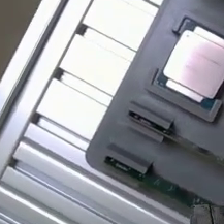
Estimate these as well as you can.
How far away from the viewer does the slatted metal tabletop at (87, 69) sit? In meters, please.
The slatted metal tabletop at (87, 69) sits 0.328 m from the camera.
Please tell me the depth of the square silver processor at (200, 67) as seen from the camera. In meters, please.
The depth of the square silver processor at (200, 67) is 0.286 m.
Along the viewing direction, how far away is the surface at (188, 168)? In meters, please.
In this image, the depth of the surface at (188, 168) is roughly 0.303 m.
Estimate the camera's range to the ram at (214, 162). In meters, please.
The ram at (214, 162) appears at a camera distance of 0.298 m.
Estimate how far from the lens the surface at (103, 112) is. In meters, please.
The range from the camera to the surface at (103, 112) is 0.325 m.
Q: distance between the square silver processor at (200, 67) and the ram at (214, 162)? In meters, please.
The 3D distance between the square silver processor at (200, 67) and the ram at (214, 162) comes to 0.072 m.
